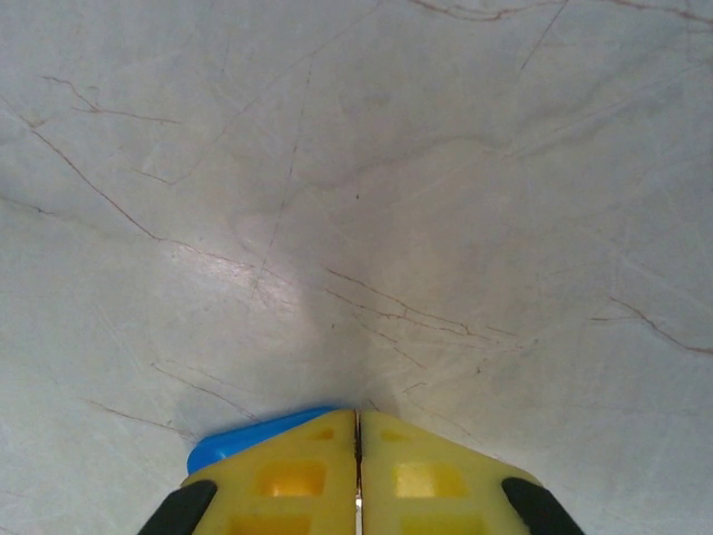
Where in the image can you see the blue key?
(251, 437)

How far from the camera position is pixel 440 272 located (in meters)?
0.083

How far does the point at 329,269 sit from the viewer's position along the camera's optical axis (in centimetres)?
8.6

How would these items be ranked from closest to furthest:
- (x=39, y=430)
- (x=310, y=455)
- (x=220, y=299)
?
(x=310, y=455), (x=220, y=299), (x=39, y=430)

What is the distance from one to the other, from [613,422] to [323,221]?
0.072 metres

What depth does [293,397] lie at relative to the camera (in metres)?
0.098

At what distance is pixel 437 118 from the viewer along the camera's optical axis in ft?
0.242

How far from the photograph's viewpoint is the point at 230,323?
94mm

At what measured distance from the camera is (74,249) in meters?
0.093

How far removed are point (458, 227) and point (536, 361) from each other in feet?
0.106

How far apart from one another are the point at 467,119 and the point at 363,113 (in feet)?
0.058

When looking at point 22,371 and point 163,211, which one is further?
point 22,371

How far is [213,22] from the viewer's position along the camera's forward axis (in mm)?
73

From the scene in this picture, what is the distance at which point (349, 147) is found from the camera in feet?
0.254

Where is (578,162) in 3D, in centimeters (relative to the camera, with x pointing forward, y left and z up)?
(7.3, -3.8, 1.8)

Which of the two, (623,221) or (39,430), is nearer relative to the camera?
(623,221)

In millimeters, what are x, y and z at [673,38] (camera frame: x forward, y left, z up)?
(65, -48, 35)

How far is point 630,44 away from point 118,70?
8.6 centimetres
